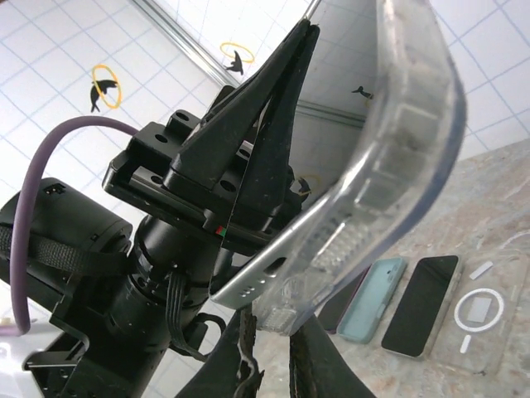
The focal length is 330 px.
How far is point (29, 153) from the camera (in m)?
0.696
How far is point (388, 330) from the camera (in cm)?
42.6
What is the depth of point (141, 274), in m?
0.172
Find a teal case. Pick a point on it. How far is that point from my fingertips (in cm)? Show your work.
Where the fingertips would meet: pixel (275, 318), depth ≈ 9.5 cm
Teal case: pixel (373, 298), depth ≈ 51.2 cm
Ahead = object depth - fingertip depth = 51.2 - 9.5 = 41.7 cm
Right of the fingertips ≈ 16.4 cm
Down from the fingertips ≈ 12.3 cm
Straight-line distance = √(ahead² + right² + down²) = √(41.7² + 16.4² + 12.3²) = 46.5 cm
